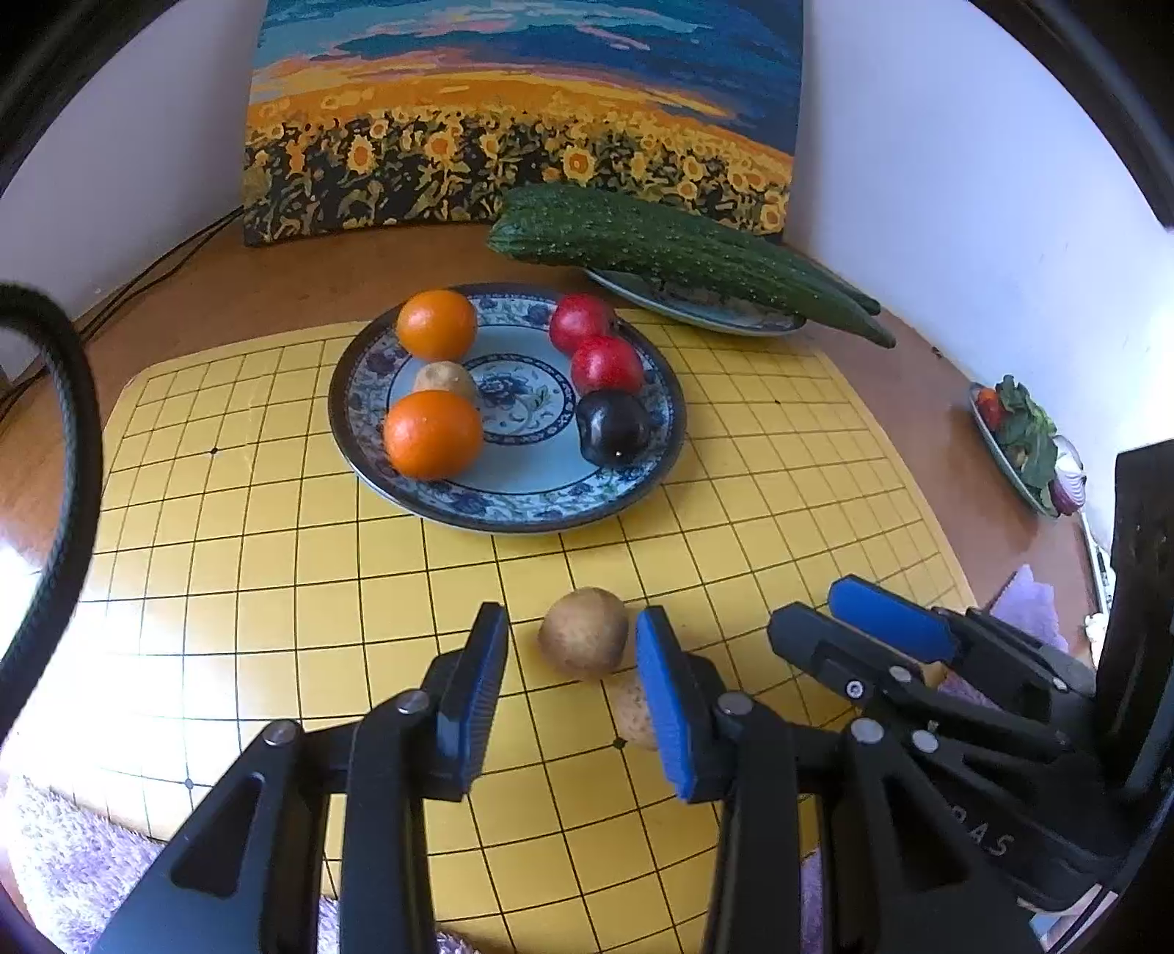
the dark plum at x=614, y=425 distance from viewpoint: 156 mm
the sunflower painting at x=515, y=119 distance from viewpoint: 252 mm
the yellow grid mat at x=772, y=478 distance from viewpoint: 193 mm
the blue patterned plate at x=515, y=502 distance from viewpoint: 155 mm
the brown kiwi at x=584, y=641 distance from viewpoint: 113 mm
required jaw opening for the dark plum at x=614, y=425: 28 mm
